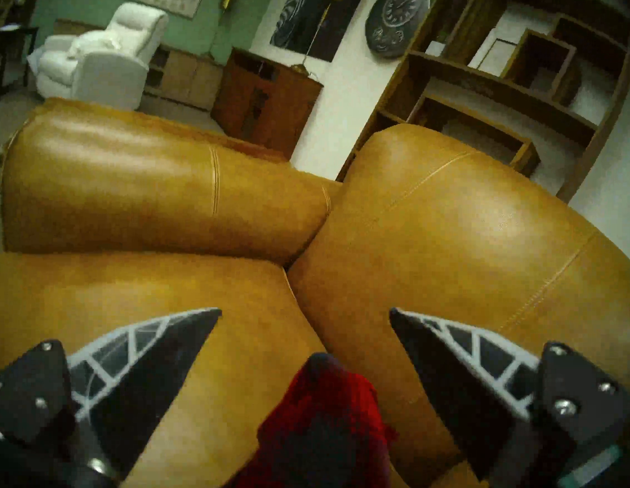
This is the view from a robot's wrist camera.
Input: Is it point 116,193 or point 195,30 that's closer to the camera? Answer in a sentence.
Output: Point 116,193 is closest.
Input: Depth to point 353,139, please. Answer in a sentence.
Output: That's 2.05 m.
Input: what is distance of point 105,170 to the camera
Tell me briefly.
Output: 0.38 m from the camera.
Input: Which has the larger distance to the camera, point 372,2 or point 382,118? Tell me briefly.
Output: Point 372,2, by depth.
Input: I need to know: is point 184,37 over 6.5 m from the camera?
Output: No.
